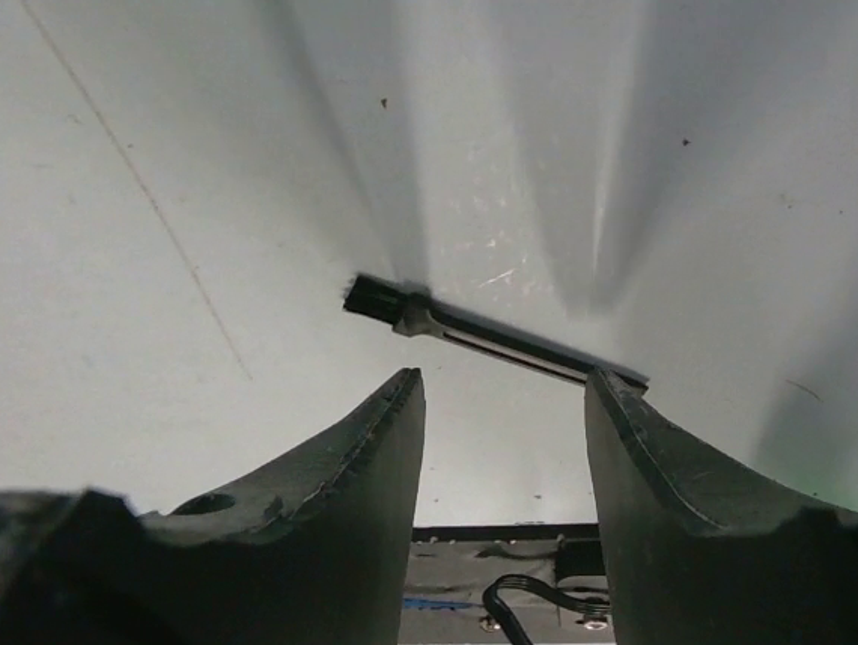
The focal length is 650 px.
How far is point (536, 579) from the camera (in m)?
0.265
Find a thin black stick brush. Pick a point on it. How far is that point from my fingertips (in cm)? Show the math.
Where the fingertips would meet: pixel (504, 382), depth: about 14.9 cm
Thin black stick brush: pixel (495, 338), depth: about 15.7 cm
Forward = object depth - fingertip depth = 15.7 - 14.9 = 0.8 cm
Right of the fingertips: about -0.2 cm
Down from the fingertips: about -1.0 cm
Distance = sqrt(forward^2 + right^2 + down^2) = sqrt(0.8^2 + (-0.2)^2 + (-1.0)^2) = 1.3 cm
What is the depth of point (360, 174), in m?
0.123
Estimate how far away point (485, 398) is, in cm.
17.7
